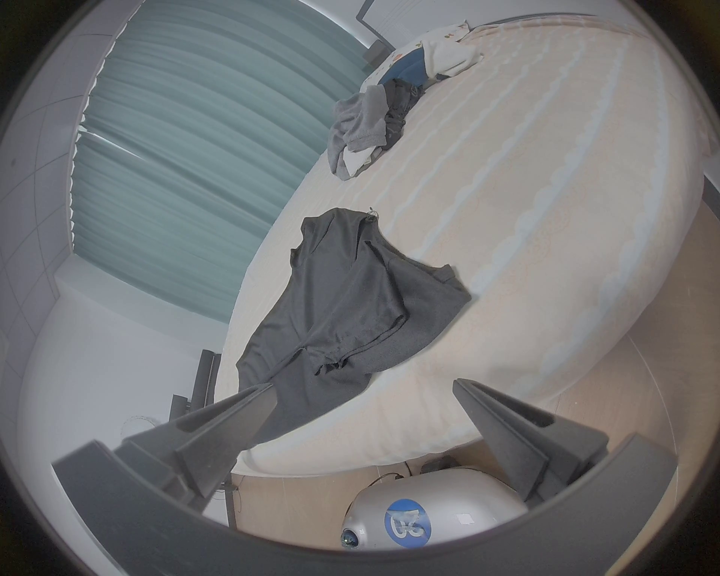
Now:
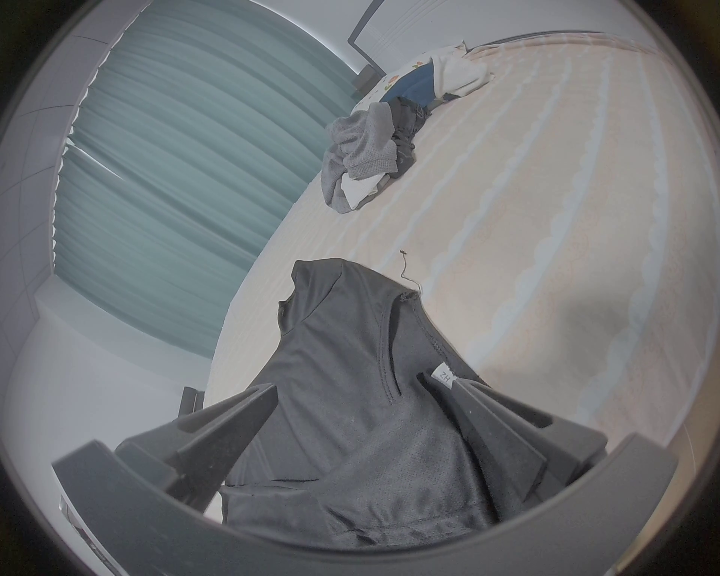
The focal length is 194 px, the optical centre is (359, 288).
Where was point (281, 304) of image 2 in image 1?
[293, 251]
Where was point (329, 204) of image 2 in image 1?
[334, 172]
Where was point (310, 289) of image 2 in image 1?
[314, 234]
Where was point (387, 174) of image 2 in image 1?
[378, 147]
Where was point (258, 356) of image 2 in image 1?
[272, 299]
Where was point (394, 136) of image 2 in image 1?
[388, 114]
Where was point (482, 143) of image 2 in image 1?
[450, 120]
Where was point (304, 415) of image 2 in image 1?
[303, 325]
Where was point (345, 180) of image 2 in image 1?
[346, 152]
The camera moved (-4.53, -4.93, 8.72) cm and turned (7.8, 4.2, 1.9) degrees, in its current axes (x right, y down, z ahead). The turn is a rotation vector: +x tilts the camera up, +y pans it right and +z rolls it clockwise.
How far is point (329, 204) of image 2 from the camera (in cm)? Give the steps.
Match in image 1: (334, 172)
Lens distortion: too large to triangulate
Depth by eye: about 47.4 cm
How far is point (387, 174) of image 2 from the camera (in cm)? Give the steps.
Match in image 1: (378, 147)
Lens distortion: too large to triangulate
Depth by eye: about 32.4 cm
